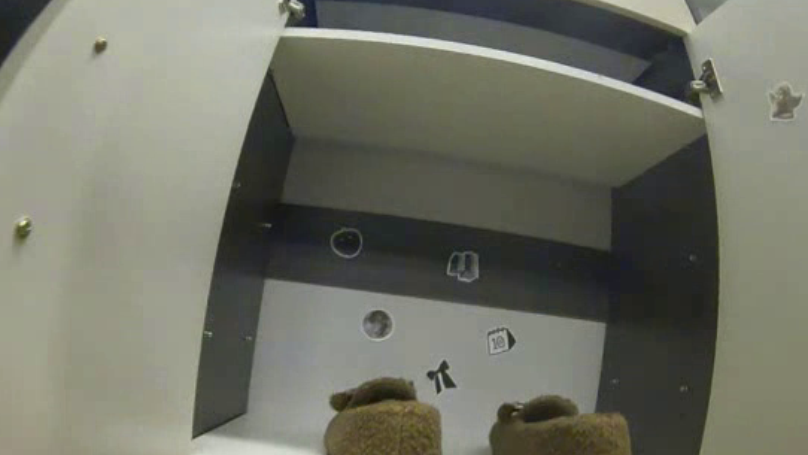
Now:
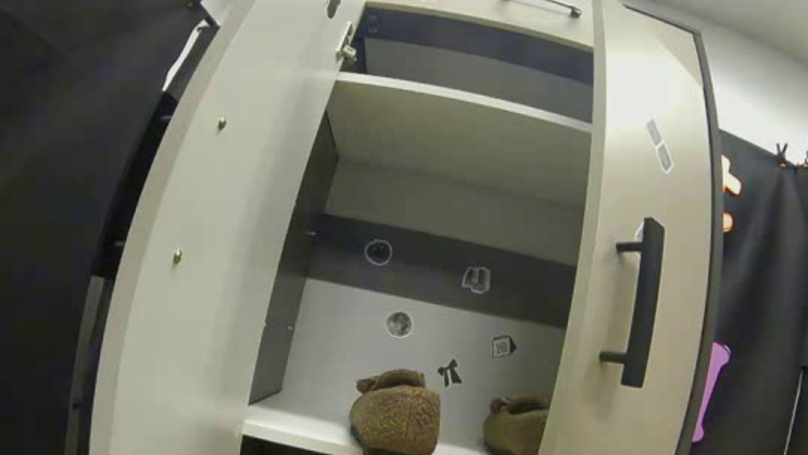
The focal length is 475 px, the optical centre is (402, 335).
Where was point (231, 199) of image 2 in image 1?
[127, 154]
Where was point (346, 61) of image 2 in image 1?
[292, 16]
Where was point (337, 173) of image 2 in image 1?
[294, 155]
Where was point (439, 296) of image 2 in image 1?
[422, 288]
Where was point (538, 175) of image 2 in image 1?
[525, 139]
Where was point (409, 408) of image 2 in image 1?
[399, 430]
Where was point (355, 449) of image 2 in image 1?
out of view
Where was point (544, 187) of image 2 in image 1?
[533, 155]
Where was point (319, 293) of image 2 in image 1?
[281, 294]
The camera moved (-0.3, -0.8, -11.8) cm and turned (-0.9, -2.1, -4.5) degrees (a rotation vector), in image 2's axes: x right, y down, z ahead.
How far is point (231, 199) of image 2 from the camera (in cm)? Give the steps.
In image 1: (127, 154)
Lens distortion: too large to triangulate
Depth ≈ 33.1 cm
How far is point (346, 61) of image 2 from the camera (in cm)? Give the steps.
In image 1: (292, 16)
Lens distortion: too large to triangulate
Depth ≈ 53.8 cm
